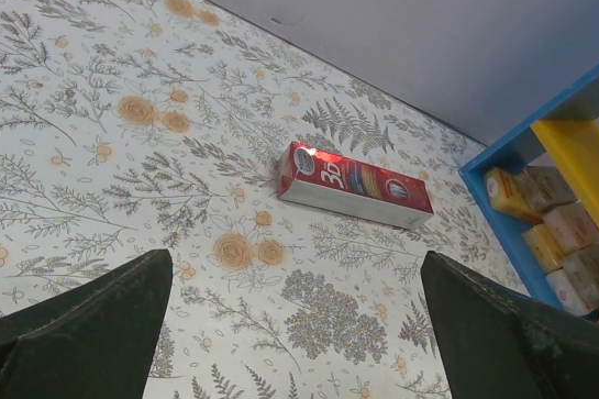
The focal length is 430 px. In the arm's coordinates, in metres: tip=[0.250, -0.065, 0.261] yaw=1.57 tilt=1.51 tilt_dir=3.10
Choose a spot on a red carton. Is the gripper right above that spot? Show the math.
Red carton: pixel (323, 179)
Where the gripper would land: (138, 398)
Gap right in the picture: about 0.141 m
Gap up in the picture: about 0.237 m
Picture right, in the arm's axes = (cos(yaw), sin(yaw)) = (cos(1.57), sin(1.57)) = (0.001, 1.000)
Picture up, in the arm's axes = (-sin(yaw), cos(yaw)) = (-1.000, 0.001)
Move = gap right * picture right + gap up * picture up = 0.141 * (0.001, 1.000) + 0.237 * (-1.000, 0.001) = (-0.237, 0.141) m
New position = tip + move = (0.250, -0.065) + (-0.237, 0.141) = (0.013, 0.076) m
Length of the move = sqrt((-0.237)^2 + 0.141^2) = 0.276 m
Lined up (within 0.02 m)? 0.276 >= 0.02, so no
